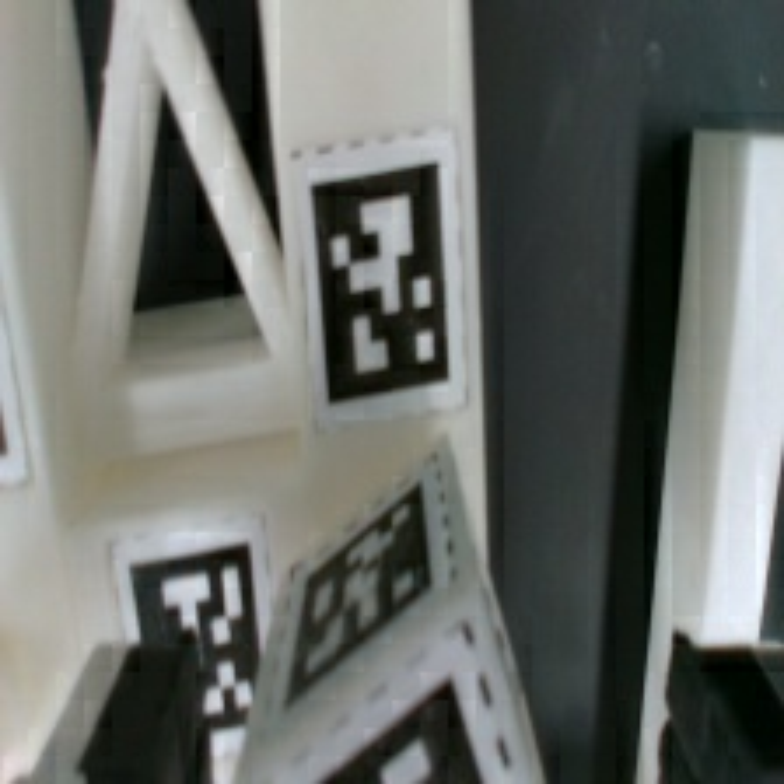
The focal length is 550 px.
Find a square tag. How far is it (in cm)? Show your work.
Pixel: (379, 225)
Endpoints: (305, 284), (458, 271)
Size in pixels = √((458 − 305)² + (284 − 271)²) = 154 px
Physical size ≈ 2.4 cm
Distance = focal length × physical size / size in pixels = 550 × 2.4 / 154 = 8.6 cm
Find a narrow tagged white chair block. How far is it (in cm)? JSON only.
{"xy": [729, 386], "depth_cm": 16.8}
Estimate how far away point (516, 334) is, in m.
0.19
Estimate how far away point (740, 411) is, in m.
0.17
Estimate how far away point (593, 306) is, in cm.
19.2
